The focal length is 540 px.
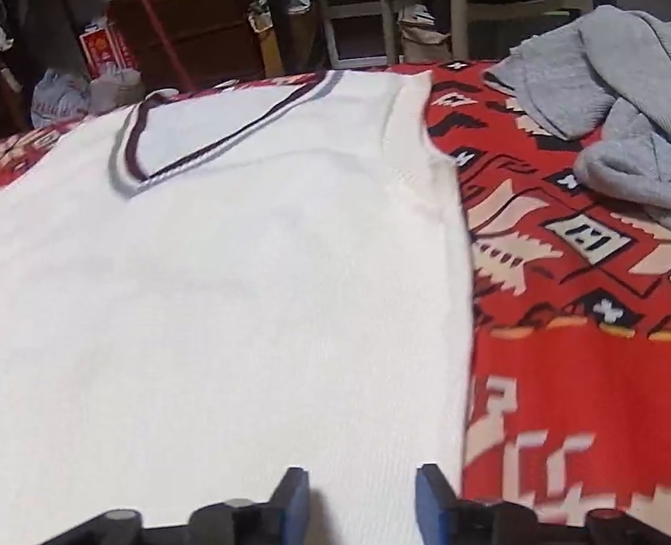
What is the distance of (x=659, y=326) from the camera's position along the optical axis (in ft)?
0.63

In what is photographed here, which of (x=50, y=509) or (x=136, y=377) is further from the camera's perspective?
(x=136, y=377)

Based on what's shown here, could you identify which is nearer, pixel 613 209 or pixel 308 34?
pixel 613 209

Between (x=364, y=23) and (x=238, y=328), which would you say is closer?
(x=238, y=328)

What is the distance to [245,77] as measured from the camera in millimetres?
1721

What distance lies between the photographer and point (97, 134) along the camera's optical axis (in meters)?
0.45

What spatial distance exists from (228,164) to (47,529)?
246mm

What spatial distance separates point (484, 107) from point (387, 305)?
213 mm

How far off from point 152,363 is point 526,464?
150 mm

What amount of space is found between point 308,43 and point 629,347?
1.70m

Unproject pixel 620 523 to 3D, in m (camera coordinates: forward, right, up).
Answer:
(0.075, 0.048, -0.041)

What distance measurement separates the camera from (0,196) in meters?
0.41

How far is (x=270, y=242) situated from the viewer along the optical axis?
262mm

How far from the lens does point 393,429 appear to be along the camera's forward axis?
0.17m

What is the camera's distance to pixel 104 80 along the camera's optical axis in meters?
1.77

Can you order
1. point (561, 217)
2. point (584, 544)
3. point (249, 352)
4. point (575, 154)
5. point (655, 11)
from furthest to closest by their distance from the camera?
1. point (655, 11)
2. point (575, 154)
3. point (561, 217)
4. point (249, 352)
5. point (584, 544)

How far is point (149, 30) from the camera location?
1.64 m

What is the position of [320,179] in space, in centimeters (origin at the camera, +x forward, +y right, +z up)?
(30.2, -0.9, 5.3)

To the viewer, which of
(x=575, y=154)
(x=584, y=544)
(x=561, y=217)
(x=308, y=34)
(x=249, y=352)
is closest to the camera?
(x=584, y=544)

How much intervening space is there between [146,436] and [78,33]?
246.7 cm

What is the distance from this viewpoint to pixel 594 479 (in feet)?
0.49

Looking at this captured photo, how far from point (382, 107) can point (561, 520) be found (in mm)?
297

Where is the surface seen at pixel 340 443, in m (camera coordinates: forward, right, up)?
(0.168, 0.002, -0.055)
